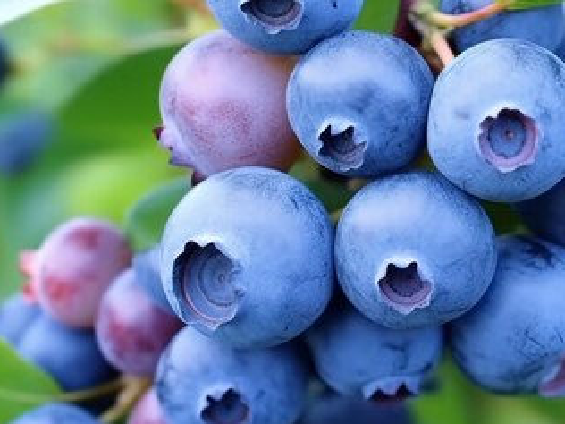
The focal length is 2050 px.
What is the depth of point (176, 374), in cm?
19.4
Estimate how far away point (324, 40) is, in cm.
18.5
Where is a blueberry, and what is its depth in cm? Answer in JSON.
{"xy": [249, 258], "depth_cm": 17.6}
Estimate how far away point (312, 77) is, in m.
0.181
